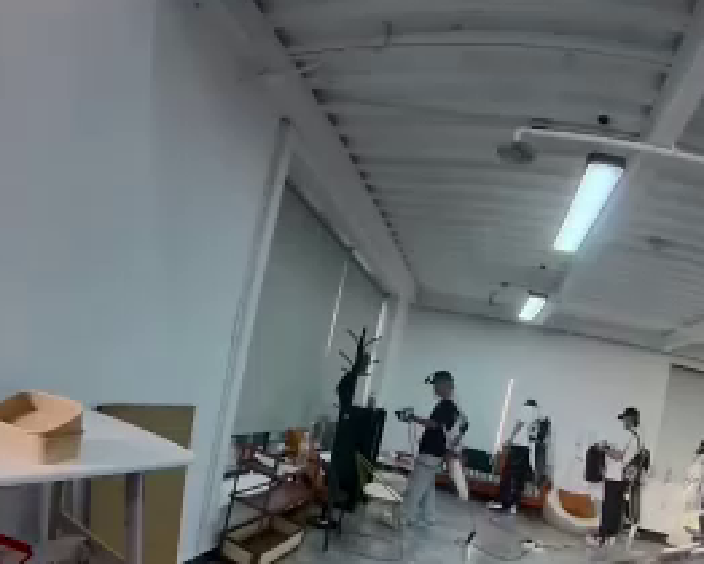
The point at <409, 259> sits 16.7 ft from the camera.
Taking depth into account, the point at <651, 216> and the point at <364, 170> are 7.0 ft apart.
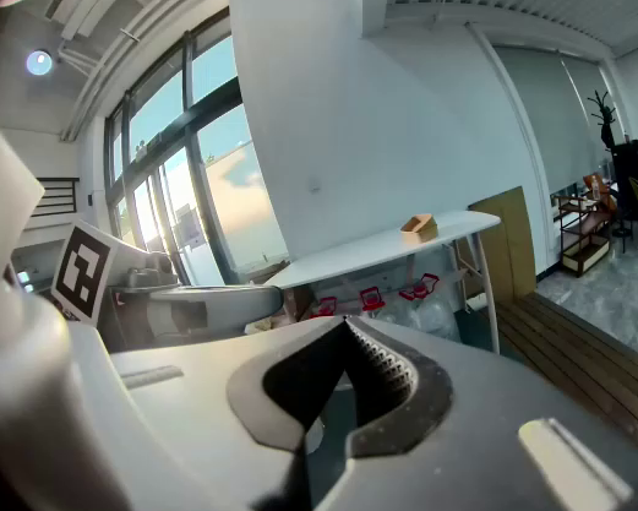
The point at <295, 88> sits 3.7 ft from the camera.
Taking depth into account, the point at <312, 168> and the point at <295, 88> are 2.3 ft apart.
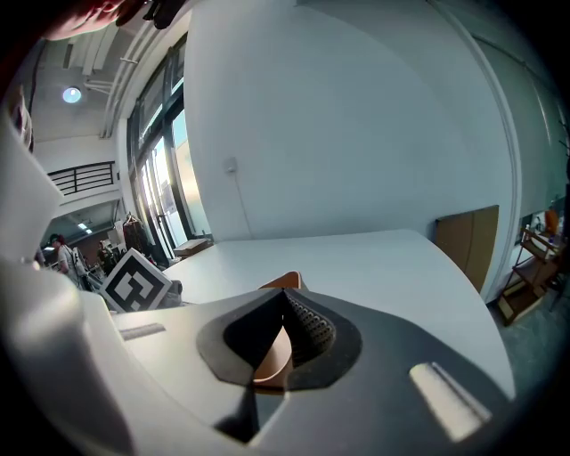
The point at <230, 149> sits 2.5 ft from the camera.
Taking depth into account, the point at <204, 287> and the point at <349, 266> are 1.5 ft apart.
